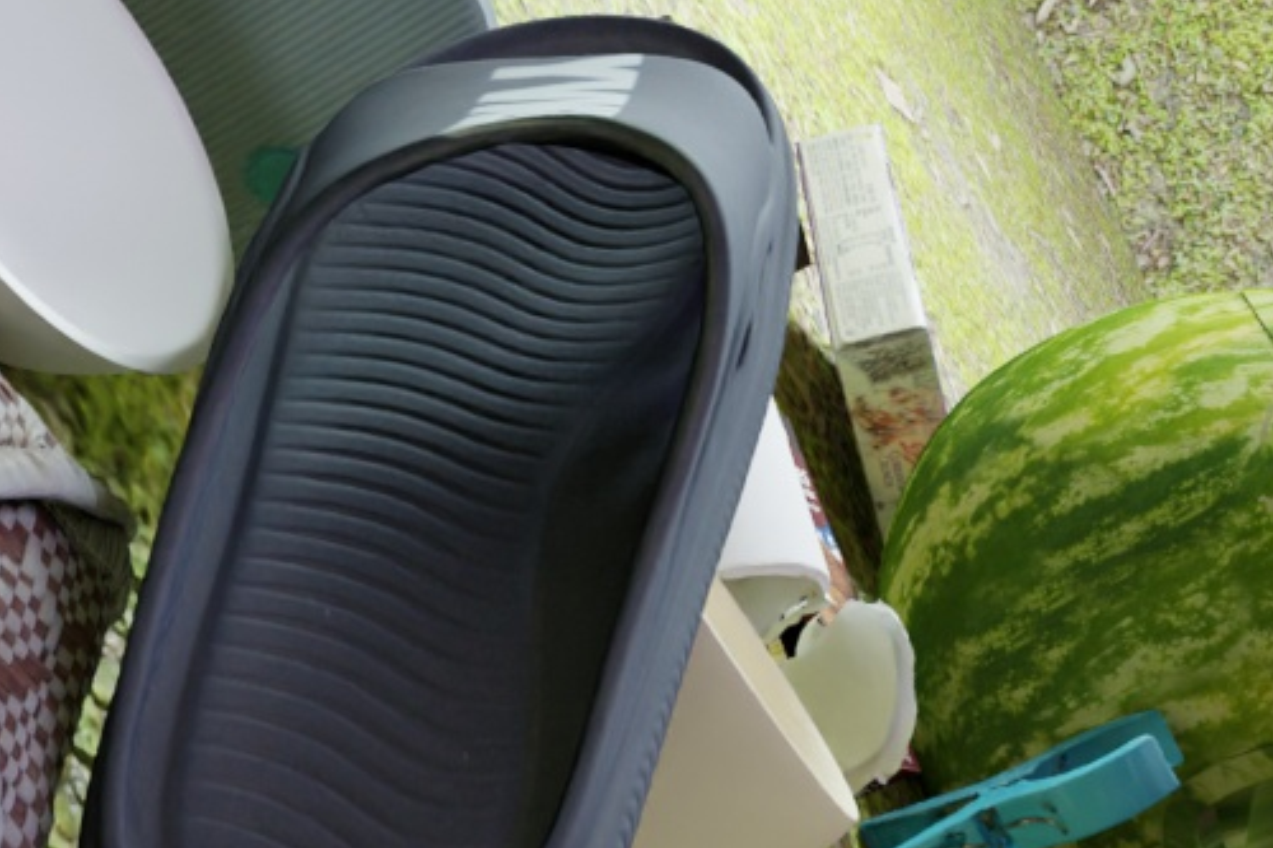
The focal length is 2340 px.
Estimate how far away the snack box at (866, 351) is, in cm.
101.7
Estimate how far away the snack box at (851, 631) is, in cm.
82.3
